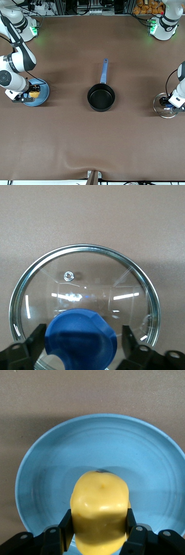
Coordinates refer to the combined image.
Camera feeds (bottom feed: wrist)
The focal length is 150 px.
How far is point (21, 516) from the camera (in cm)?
17.9
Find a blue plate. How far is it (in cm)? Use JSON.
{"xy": [140, 466], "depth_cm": 16.8}
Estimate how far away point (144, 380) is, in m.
0.147
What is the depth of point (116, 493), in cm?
13.9
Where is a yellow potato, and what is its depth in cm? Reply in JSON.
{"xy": [99, 505], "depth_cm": 13.2}
